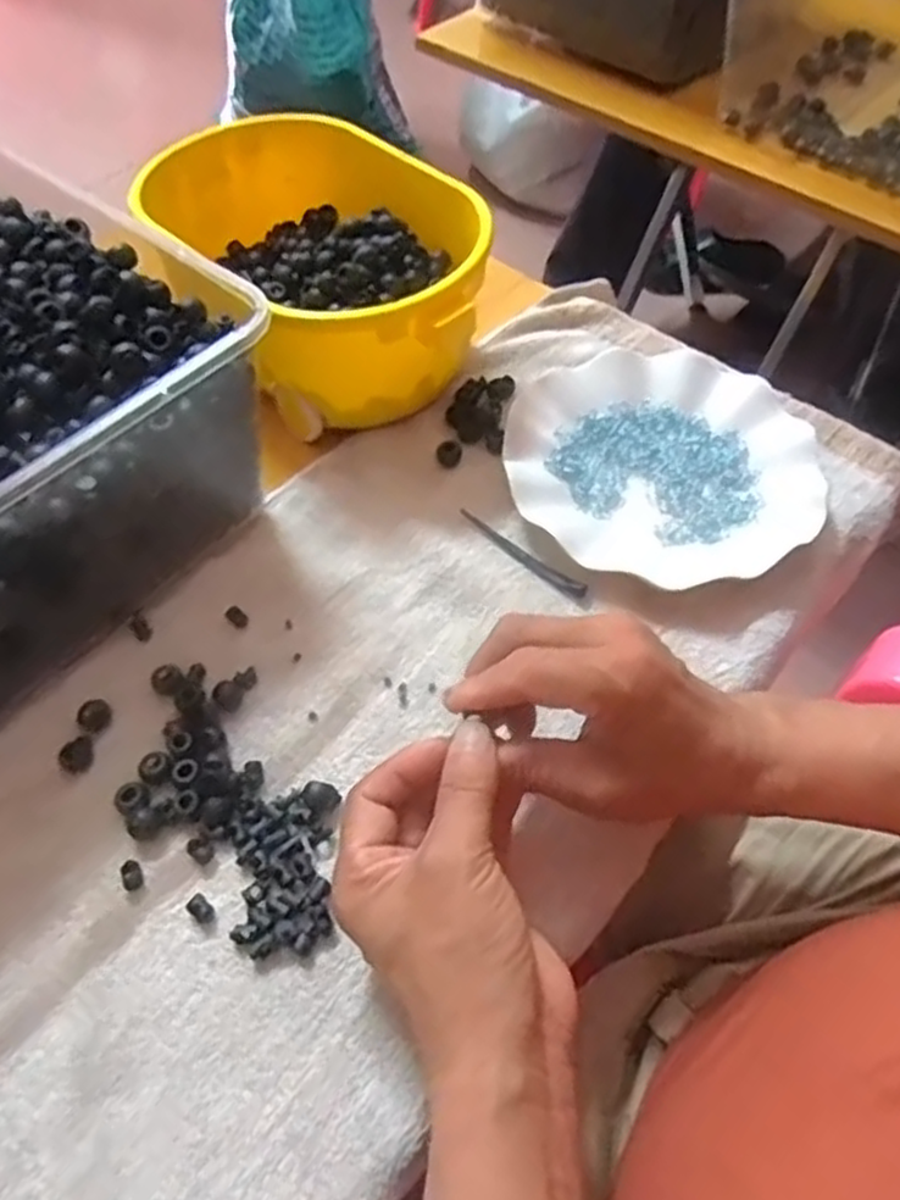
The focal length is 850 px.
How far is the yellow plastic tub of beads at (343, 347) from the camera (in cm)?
54.9
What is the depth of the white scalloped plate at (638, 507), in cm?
51.3
